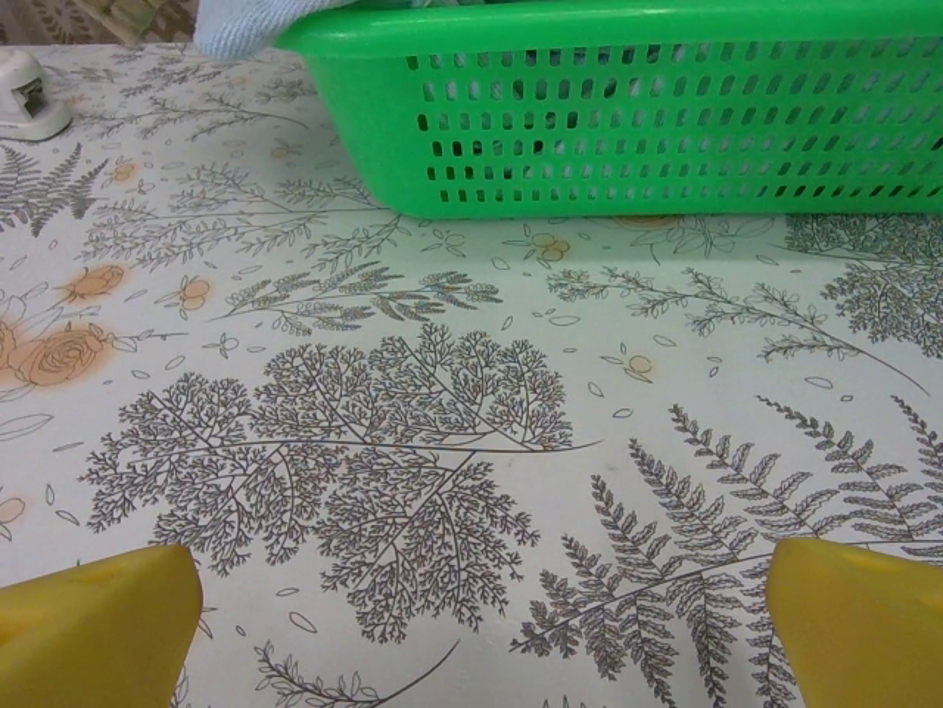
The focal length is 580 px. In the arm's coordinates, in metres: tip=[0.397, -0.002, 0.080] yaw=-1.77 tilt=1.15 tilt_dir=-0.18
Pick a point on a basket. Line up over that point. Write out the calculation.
Basket: pixel (551, 106)
Going straight down, the gripper lands at: (493, 667)
Offset right in the picture ≈ 0.025 m
Offset up in the picture ≈ 0.148 m
Picture right, in the arm's axes = (cos(yaw), sin(yaw)) = (cos(-1.77), sin(-1.77)) = (-0.198, -0.980)
Picture up, in the arm's axes = (-sin(yaw), cos(yaw)) = (0.980, -0.198)
Move = offset right × picture right + offset up × picture up = 0.025 × (-0.198, -0.980) + 0.148 × (0.980, -0.198) = (0.140, -0.054) m
New position = tip + move = (0.397, -0.002) + (0.140, -0.054) = (0.537, -0.056) m
Distance to move = √(0.140² + (-0.054)²) = 0.150 m
Lined up already (within 0.02 m)? 0.150 ≥ 0.02, so no
